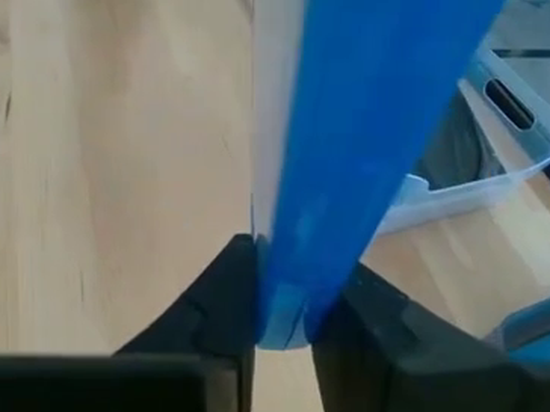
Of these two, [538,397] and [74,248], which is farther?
[74,248]

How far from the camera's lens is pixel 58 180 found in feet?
1.08

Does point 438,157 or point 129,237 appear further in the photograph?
point 438,157

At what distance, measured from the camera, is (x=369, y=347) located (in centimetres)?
6.5

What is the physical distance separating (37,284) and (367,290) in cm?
25.7

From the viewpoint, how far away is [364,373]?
6.7 cm

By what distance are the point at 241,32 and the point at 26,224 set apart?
316mm

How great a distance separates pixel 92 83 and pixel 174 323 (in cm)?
38.1

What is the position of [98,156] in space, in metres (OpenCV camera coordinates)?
(-0.132, -0.037, 0.353)

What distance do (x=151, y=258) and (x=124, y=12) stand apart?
11.39 inches

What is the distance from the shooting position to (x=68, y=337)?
10.50 inches

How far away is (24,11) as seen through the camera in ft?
1.41

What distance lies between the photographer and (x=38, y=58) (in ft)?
1.30

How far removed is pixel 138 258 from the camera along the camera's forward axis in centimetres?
31.2

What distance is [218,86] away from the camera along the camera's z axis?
0.45 metres

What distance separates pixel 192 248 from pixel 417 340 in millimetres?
277

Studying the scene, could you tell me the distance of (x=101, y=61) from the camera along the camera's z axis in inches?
16.51

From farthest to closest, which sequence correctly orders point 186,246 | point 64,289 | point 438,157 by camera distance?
1. point 438,157
2. point 186,246
3. point 64,289

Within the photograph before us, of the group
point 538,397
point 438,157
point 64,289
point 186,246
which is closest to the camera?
point 538,397

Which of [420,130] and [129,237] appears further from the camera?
[129,237]

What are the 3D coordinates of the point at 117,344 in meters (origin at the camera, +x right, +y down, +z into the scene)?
(-0.091, 0.079, 0.274)

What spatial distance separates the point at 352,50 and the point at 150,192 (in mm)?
317

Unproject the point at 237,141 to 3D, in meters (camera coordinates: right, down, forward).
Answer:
(-0.032, -0.055, 0.409)
